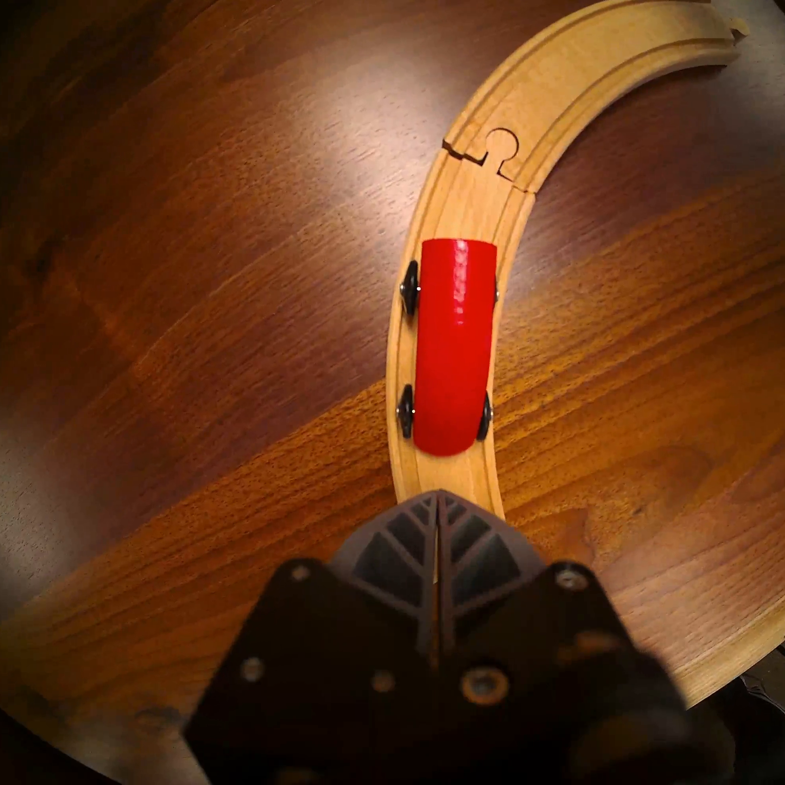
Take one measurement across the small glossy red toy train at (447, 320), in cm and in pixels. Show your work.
Actual span ≈ 6.6 cm
Endpoints: (444, 456), (450, 238)
Apparent span = sqrt((450 - 444)^2 + (456 - 238)^2) = 218 px
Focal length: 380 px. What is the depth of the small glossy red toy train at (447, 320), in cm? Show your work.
Depth = focal length * actual span / apparent span = 380 * 6.6 / 218 = 11.5 cm
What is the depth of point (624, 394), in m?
0.159
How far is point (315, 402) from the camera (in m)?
0.152
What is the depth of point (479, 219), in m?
0.137
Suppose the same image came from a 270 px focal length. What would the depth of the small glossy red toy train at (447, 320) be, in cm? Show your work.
Depth = focal length * actual span / apparent span = 270 * 6.6 / 218 = 8.2 cm
